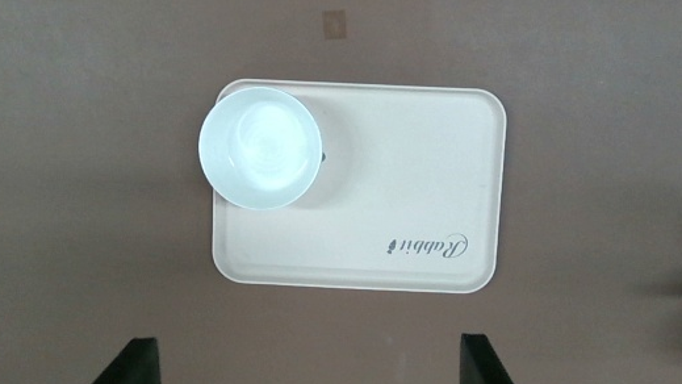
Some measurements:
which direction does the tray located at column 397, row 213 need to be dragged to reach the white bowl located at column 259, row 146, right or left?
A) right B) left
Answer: B) left
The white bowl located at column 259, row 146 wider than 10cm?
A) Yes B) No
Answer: A) Yes
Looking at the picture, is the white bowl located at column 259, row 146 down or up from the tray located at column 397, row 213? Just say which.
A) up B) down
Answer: A) up
